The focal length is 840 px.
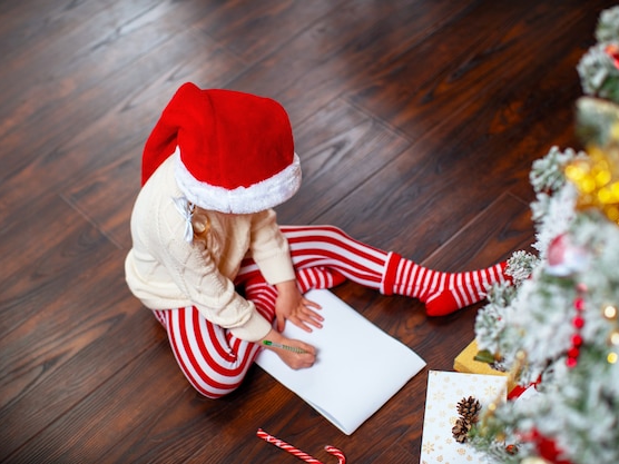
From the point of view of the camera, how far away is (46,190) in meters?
1.68

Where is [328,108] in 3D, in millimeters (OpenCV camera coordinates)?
(41, -259, 1754)

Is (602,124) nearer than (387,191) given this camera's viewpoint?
Yes

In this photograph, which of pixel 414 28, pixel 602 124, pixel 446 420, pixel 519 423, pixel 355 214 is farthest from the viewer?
pixel 414 28

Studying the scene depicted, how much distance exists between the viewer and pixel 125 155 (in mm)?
1720

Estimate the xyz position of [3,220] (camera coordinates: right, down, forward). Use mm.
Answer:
(-599, -22, 1637)

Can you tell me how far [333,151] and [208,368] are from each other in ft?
1.83

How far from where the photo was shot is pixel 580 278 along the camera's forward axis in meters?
0.67

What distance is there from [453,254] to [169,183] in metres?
0.57

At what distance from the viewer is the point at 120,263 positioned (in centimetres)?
156

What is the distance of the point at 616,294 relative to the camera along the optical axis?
2.11 feet

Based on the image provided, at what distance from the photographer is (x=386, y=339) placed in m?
1.40

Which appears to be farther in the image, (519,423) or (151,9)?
(151,9)

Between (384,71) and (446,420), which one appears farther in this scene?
(384,71)

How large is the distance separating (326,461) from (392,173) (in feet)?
1.96

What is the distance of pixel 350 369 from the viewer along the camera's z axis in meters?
1.36

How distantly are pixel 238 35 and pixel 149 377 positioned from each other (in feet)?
2.84

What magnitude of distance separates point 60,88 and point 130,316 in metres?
0.64

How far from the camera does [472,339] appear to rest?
1.40 meters

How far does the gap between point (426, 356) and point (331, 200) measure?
1.24 feet

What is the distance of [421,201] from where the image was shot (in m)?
1.59

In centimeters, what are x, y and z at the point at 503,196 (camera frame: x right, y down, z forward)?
(36, -7, 157)

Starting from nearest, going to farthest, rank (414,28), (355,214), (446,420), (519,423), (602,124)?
(602,124), (519,423), (446,420), (355,214), (414,28)
